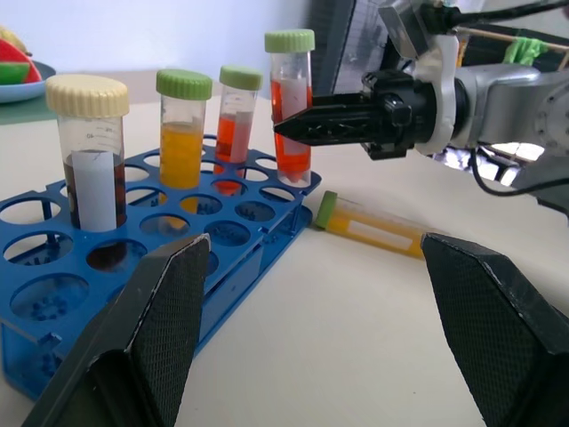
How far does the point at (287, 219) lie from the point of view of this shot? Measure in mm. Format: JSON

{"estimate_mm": 292}

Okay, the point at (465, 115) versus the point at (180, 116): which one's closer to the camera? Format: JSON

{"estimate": "point at (180, 116)"}

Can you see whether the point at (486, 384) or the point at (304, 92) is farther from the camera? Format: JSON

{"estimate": "point at (304, 92)"}

